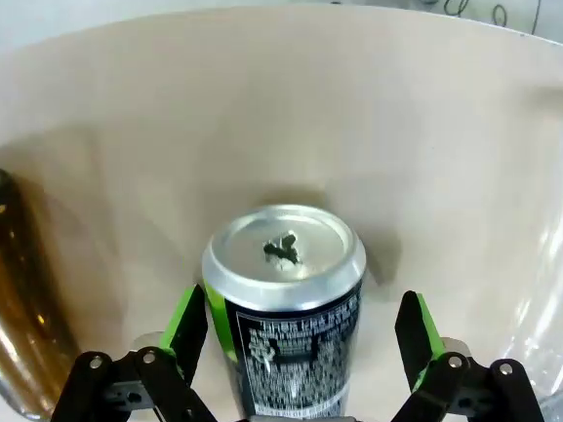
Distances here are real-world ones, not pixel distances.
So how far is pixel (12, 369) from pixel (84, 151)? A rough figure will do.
About 102 mm, straight-line.
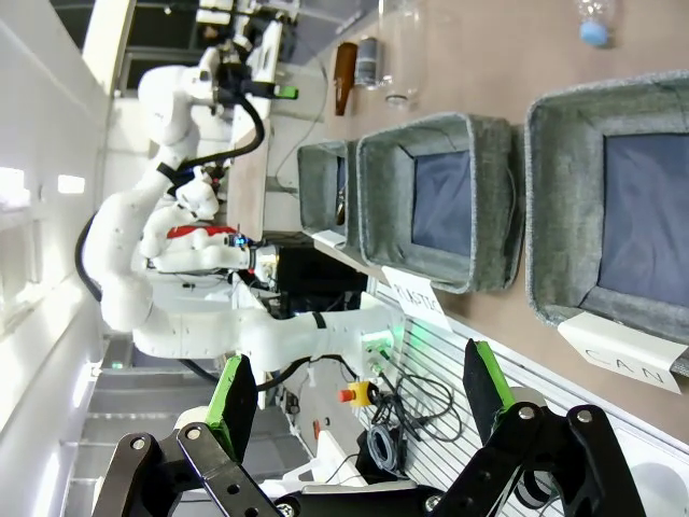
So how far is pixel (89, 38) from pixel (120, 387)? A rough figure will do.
About 4186 mm, straight-line.
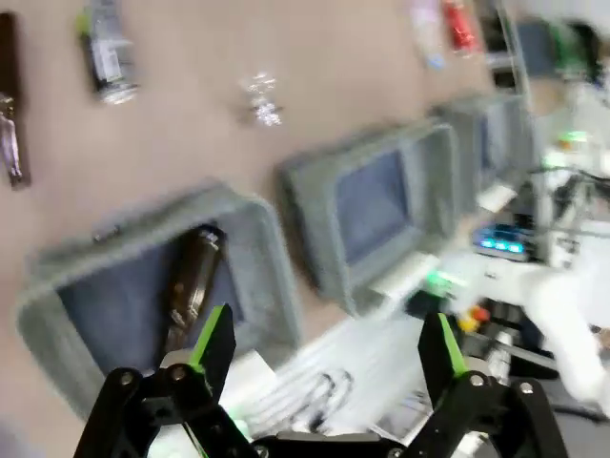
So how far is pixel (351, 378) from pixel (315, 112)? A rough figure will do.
About 644 mm, straight-line.
